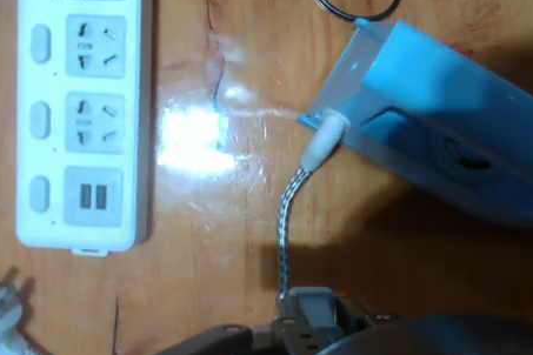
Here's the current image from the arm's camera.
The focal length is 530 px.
If the picture were reflected across its vertical centre line, is the blue iron near (466,129) then to the left or right of the socket near (84,118)?
Answer: left
For someone being photographed and looking back at this camera, is the blue iron near (466,129) on their right or left?
Answer: left
